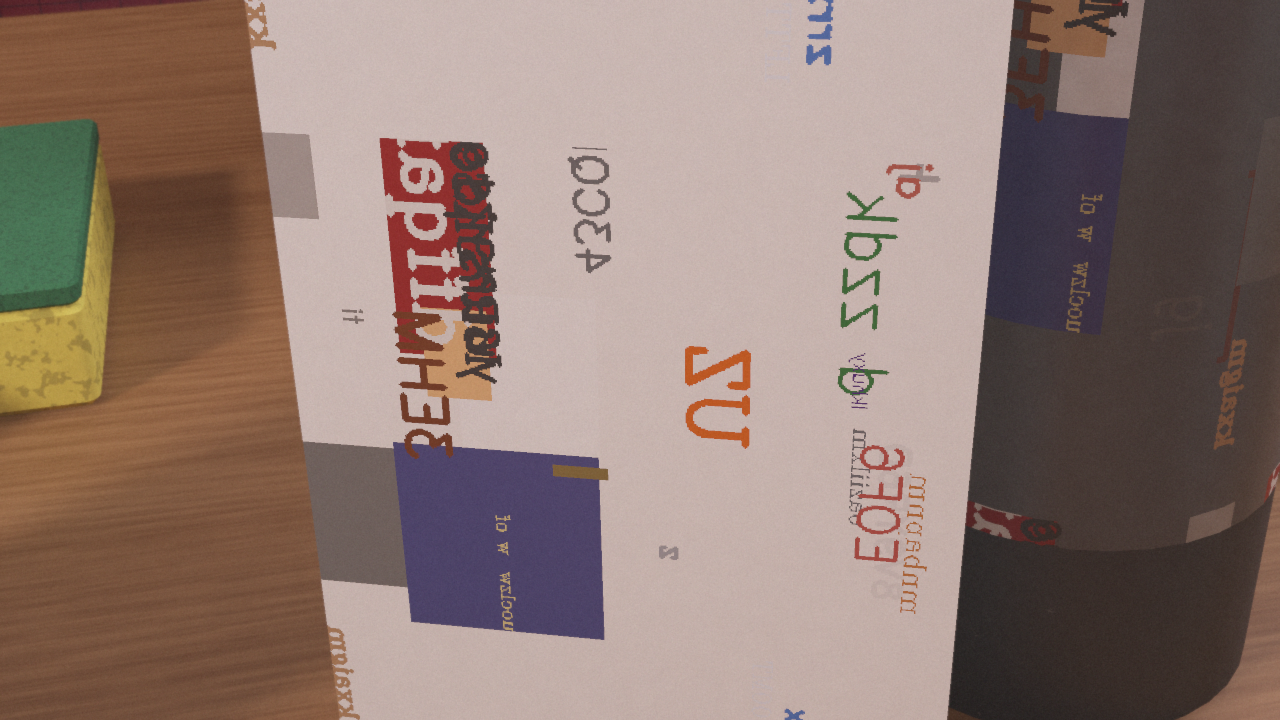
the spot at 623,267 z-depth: 21.8 cm
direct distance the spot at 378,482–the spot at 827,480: 6.4 cm
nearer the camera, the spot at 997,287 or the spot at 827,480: the spot at 827,480
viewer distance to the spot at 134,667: 31.9 cm
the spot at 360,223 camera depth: 22.1 cm
